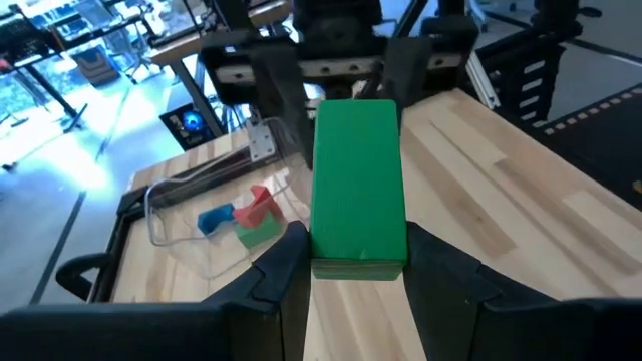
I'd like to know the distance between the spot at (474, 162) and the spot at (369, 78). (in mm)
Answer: 331 mm
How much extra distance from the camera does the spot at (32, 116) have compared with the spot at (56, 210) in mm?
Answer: 1326 mm
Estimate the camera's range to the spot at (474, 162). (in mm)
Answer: 503 mm
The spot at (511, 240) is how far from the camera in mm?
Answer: 396 mm
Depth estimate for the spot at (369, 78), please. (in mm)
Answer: 242 mm
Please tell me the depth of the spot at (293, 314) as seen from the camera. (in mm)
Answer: 72 mm
